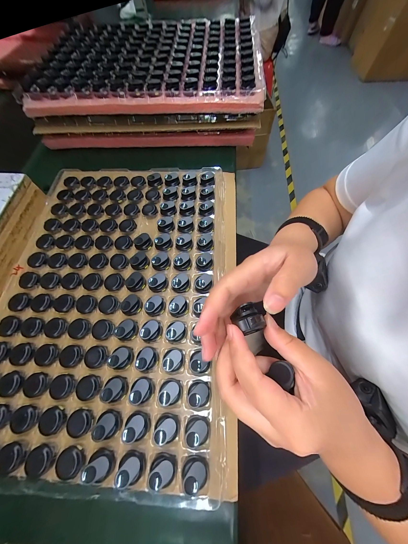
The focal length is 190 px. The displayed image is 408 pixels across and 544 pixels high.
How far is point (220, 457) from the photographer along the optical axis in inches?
8.63

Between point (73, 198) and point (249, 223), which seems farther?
point (249, 223)

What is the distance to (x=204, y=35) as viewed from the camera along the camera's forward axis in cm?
42.5

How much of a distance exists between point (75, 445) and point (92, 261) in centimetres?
24.9

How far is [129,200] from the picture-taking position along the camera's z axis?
376 mm

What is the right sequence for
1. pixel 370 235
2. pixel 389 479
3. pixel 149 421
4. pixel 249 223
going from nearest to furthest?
pixel 389 479 → pixel 370 235 → pixel 149 421 → pixel 249 223

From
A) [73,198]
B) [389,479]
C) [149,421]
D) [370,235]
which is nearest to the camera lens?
[389,479]

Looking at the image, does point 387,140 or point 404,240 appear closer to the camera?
point 404,240

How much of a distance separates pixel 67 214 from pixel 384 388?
530 mm

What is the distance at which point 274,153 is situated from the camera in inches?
56.65

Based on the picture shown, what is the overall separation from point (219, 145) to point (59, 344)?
50.0 centimetres

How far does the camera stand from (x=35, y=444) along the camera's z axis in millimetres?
227

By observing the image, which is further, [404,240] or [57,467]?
[57,467]

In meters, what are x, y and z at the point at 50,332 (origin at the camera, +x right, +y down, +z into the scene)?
(-0.226, 0.090, 0.281)

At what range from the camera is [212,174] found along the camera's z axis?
37.9 centimetres

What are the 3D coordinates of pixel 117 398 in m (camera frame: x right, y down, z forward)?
(-0.111, 0.162, 0.244)

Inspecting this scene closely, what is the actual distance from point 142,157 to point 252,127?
0.872ft

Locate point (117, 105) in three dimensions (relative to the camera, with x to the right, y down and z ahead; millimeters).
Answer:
(-170, -326, 374)

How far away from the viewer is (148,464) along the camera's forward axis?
0.215m

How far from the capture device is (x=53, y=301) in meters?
0.301

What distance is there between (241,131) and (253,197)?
96.4 centimetres

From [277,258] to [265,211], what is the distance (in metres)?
1.186

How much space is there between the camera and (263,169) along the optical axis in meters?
1.408
